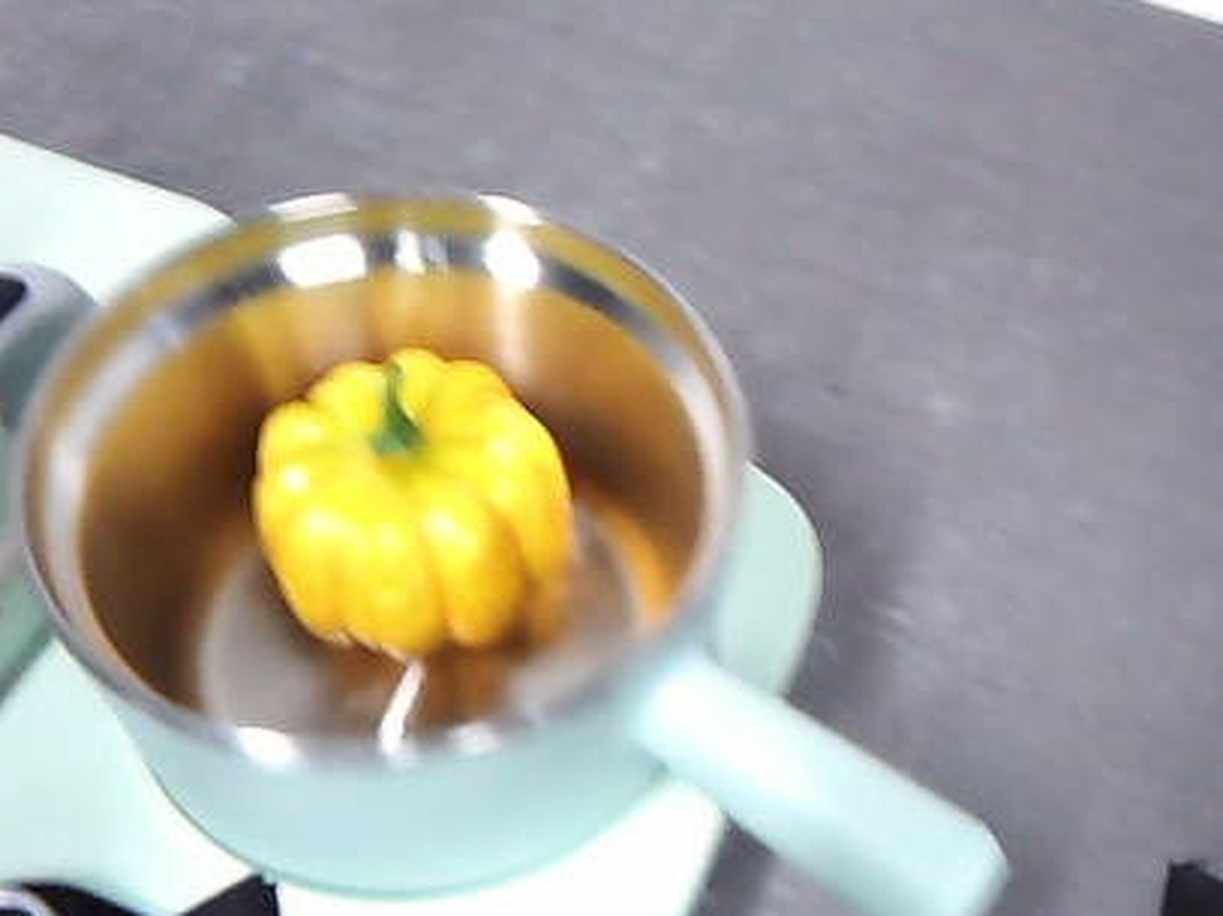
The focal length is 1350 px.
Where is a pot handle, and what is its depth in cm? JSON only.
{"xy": [878, 836], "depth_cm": 27.9}
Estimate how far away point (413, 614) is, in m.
0.34
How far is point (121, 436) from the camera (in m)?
0.32
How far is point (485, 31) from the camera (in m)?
0.60
